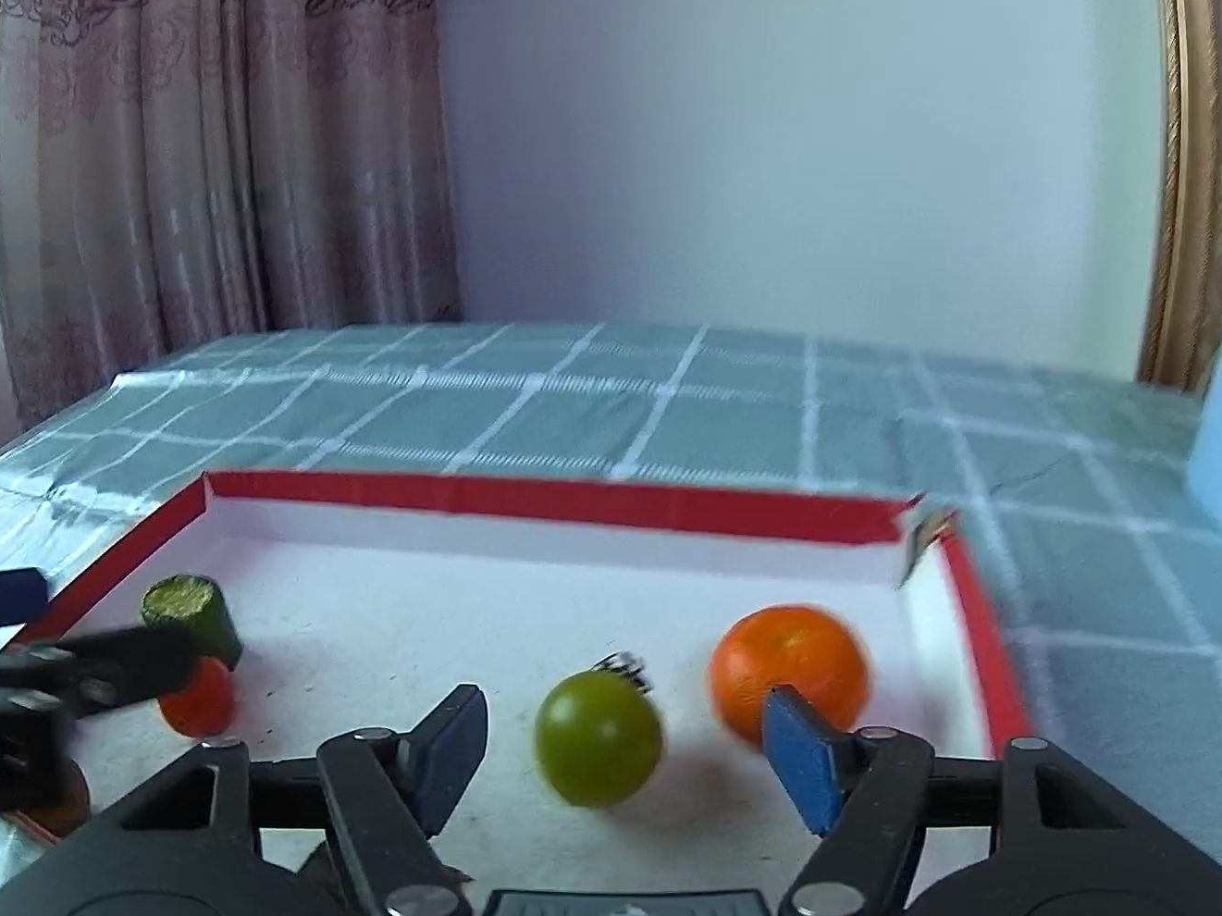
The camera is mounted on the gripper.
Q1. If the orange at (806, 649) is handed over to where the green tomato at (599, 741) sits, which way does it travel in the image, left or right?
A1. Left.

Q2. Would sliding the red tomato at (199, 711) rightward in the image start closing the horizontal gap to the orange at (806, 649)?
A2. Yes.

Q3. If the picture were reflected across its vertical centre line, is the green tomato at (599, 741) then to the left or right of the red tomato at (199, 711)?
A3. Left.

